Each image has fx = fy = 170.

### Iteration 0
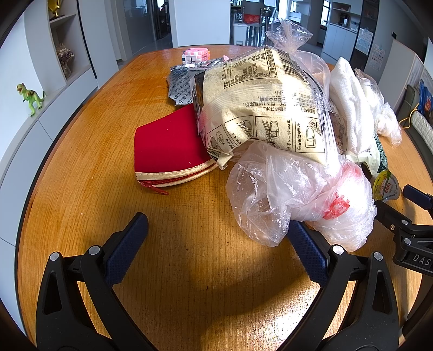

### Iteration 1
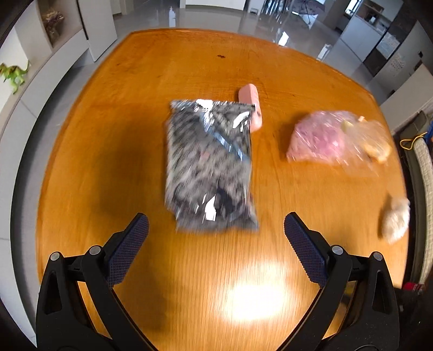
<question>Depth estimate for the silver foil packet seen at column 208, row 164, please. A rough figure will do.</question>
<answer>Roughly 14 cm.</answer>
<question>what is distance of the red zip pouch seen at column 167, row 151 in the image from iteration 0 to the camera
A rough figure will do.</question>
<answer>Approximately 10 cm.</answer>
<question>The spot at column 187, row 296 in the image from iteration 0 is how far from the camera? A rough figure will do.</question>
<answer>Maybe 8 cm.</answer>
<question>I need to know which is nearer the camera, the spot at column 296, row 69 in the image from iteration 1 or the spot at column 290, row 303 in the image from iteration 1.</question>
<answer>Closer: the spot at column 290, row 303 in the image from iteration 1</answer>
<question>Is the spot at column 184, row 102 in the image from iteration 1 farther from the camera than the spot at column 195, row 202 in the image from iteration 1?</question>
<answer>yes</answer>
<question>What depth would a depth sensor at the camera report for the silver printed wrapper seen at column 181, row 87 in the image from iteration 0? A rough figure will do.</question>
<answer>I'd say 18 cm.</answer>
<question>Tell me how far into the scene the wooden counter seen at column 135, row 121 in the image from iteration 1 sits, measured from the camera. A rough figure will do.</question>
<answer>I'd say 17 cm.</answer>
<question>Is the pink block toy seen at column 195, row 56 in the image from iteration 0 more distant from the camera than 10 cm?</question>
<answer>yes</answer>
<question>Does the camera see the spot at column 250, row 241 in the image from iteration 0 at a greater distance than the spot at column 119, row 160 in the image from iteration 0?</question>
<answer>no</answer>
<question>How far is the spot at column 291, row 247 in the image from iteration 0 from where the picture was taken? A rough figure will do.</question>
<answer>The camera is 10 cm from the spot at column 291, row 247 in the image from iteration 0.</answer>
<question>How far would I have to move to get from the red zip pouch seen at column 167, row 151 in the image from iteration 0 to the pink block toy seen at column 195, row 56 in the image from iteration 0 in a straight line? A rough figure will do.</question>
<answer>Roughly 23 cm in a straight line.</answer>
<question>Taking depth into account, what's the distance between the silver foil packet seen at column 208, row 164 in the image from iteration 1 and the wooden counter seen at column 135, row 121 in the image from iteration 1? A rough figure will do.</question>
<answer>Around 10 cm, point to point.</answer>
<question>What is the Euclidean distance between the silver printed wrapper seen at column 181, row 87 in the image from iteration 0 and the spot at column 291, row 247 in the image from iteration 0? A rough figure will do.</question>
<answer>Roughly 20 cm in a straight line.</answer>
